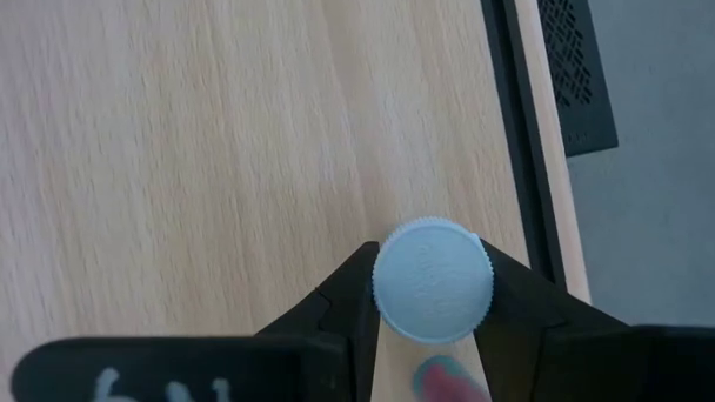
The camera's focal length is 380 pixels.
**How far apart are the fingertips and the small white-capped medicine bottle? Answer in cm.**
around 2.7 centimeters

